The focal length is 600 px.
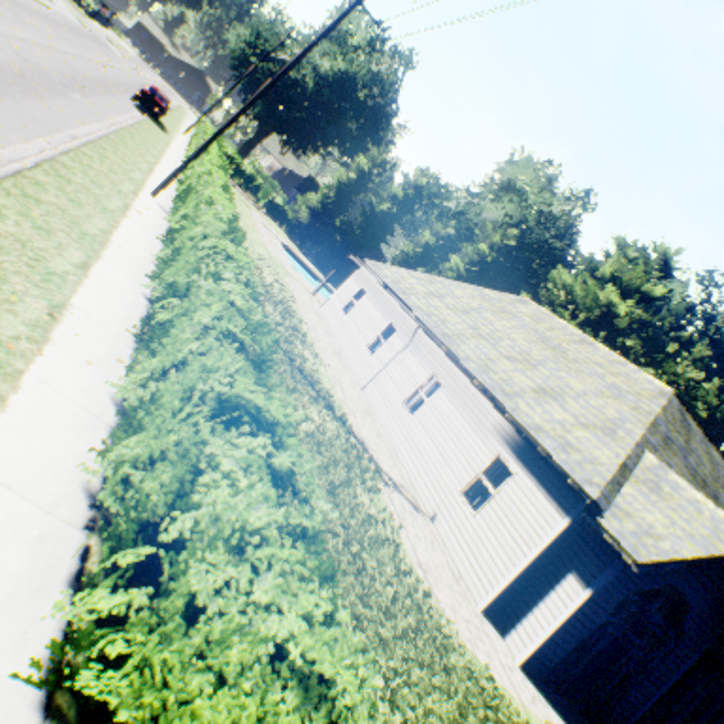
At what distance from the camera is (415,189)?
2151 inches

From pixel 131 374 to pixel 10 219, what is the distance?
3.45m

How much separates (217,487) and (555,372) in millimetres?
17026

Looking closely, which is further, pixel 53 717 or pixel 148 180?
pixel 148 180

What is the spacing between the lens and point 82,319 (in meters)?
8.61

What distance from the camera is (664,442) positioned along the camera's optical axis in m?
17.5

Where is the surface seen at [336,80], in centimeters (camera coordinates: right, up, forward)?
(-263, 2978, 6006)

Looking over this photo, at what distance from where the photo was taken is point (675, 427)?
61.5 feet

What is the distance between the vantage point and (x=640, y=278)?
51537 millimetres

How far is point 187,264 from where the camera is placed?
10.3 meters

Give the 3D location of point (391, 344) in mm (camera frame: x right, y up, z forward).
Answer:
(1220, 855, 23956)

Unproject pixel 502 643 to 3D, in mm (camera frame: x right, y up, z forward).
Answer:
(2995, -5752, 13433)

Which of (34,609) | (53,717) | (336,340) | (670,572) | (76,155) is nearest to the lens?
(53,717)

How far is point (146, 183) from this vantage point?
63.5ft

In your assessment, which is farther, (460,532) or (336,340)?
(336,340)

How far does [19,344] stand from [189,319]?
7.80 ft

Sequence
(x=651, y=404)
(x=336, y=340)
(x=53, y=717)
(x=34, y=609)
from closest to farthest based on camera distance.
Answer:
(x=53, y=717) < (x=34, y=609) < (x=651, y=404) < (x=336, y=340)

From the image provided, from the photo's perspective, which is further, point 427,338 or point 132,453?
point 427,338

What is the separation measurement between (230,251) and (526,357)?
12563mm

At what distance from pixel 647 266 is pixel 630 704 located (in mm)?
45225

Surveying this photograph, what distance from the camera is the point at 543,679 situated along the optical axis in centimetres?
1350

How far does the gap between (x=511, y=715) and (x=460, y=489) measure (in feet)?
20.6

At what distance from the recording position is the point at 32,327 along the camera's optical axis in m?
7.42
